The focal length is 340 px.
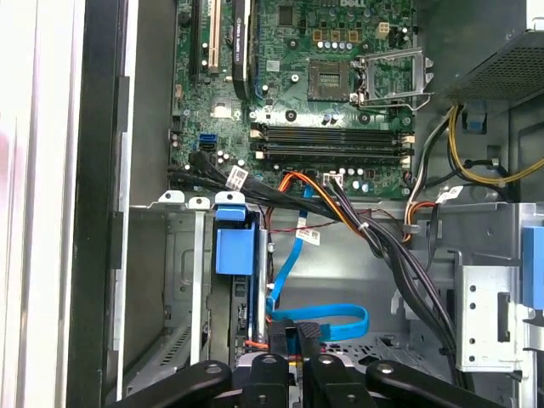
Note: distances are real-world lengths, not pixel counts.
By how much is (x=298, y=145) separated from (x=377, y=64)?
0.119m

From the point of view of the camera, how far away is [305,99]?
1.122 feet

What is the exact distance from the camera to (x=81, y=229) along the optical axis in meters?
0.179

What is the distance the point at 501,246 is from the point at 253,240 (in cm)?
15.5

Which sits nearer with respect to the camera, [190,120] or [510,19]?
[510,19]

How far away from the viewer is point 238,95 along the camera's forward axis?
1.009 feet

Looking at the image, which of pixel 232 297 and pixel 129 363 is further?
pixel 129 363

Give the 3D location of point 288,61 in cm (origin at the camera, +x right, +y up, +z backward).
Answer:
(1.8, 15.1, -34.3)

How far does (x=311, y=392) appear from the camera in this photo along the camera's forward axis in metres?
0.109

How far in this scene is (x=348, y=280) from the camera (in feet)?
1.162

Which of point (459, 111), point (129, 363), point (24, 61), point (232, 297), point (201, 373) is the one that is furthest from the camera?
point (24, 61)

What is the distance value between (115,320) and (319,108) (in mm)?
264

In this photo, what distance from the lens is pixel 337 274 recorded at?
35.5 cm

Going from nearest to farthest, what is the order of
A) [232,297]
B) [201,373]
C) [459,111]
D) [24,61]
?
[201,373] → [232,297] → [459,111] → [24,61]

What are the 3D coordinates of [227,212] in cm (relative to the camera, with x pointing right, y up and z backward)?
(-2.5, -0.2, -19.2)

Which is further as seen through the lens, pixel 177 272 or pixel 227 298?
pixel 177 272

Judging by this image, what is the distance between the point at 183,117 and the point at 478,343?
0.304m

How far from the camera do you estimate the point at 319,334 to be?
0.147 meters

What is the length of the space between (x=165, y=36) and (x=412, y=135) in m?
0.253

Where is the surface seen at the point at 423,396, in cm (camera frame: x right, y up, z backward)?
(4.5, -5.5, -9.8)

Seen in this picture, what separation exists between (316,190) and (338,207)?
24 millimetres

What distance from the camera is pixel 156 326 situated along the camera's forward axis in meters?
0.309

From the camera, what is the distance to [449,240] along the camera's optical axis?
0.881ft
